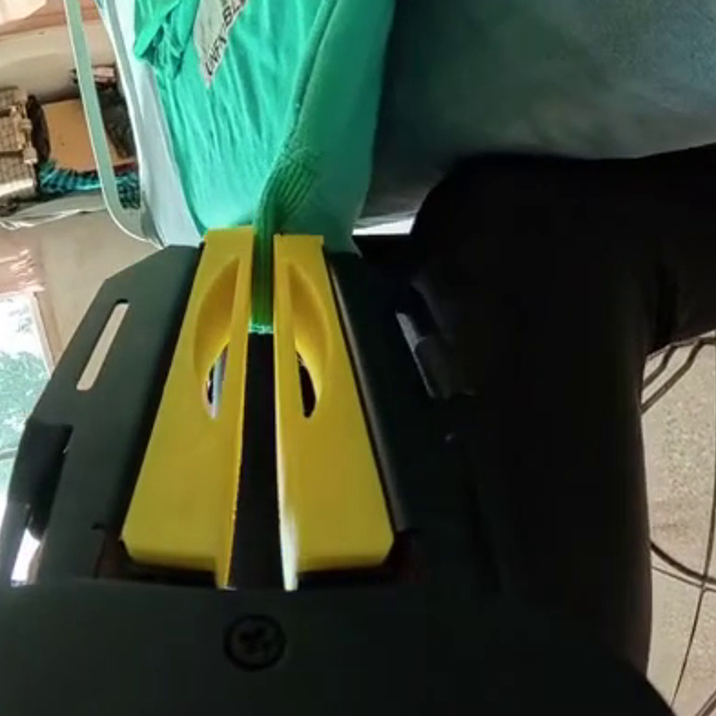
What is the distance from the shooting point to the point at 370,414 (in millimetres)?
82

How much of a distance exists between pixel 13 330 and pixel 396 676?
3.394 meters

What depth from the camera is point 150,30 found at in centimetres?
54.8

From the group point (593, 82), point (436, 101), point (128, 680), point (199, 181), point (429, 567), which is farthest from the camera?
point (199, 181)

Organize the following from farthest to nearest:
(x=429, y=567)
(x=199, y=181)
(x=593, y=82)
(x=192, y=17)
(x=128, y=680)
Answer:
(x=199, y=181)
(x=192, y=17)
(x=593, y=82)
(x=429, y=567)
(x=128, y=680)

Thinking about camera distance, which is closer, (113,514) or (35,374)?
(113,514)

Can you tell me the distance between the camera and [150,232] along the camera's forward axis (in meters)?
0.984

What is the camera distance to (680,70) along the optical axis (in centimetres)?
14.2

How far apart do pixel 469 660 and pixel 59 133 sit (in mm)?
2642

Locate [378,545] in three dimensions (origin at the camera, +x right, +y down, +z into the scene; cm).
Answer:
(0.3, 2.5, 6.9)

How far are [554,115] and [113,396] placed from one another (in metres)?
0.211

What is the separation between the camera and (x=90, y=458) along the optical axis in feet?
0.222

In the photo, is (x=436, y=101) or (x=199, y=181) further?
(x=199, y=181)

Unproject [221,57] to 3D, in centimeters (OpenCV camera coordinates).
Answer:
(-13.1, -30.4, 44.5)

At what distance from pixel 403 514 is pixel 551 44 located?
188mm

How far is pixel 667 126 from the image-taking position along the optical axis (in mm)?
177

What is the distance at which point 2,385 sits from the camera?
275.1 cm

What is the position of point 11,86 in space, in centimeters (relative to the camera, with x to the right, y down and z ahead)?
(-157.9, -121.7, 175.2)

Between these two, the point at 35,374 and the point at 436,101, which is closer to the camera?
the point at 436,101

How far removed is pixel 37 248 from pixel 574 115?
3082mm

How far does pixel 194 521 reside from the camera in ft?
0.217

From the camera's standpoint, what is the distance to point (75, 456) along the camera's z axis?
0.067m

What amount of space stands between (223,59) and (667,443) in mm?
861
